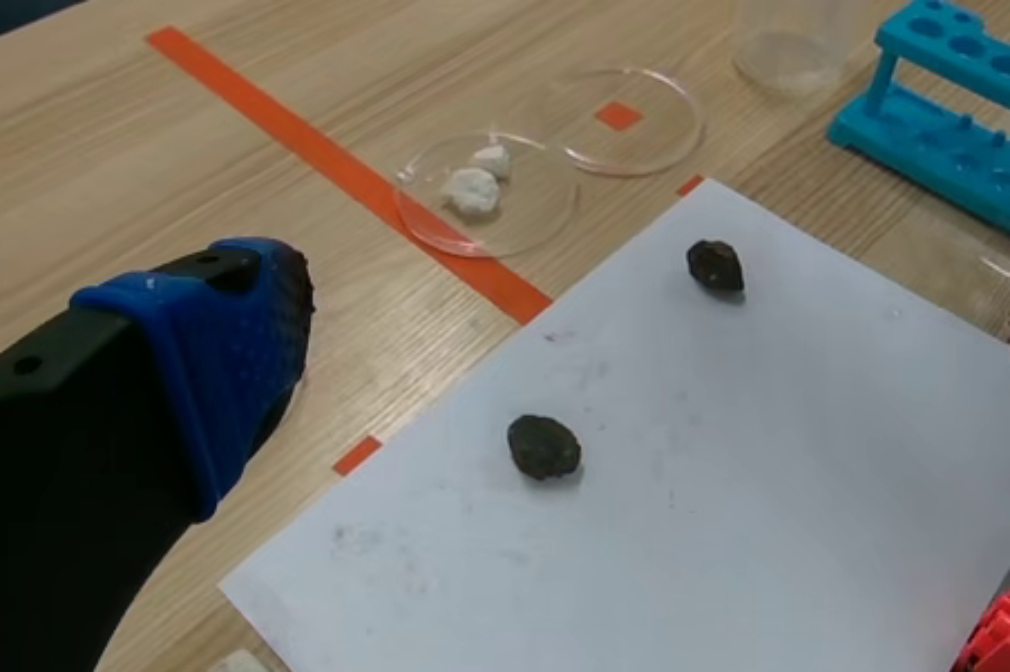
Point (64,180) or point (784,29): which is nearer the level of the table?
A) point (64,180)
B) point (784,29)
A)

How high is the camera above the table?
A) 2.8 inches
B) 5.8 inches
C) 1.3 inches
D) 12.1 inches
D)

